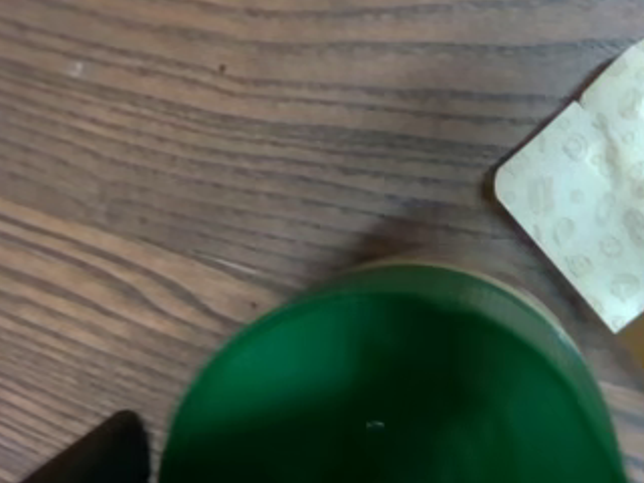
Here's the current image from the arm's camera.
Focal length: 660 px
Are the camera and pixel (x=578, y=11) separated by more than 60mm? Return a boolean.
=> true
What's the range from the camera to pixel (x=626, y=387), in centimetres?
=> about 15.4cm
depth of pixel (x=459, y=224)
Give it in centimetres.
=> about 16.4cm
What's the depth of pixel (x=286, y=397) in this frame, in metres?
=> about 0.083m
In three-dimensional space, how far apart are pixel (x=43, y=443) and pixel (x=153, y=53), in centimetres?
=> about 11.8cm
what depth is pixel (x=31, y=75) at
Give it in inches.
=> about 7.8in
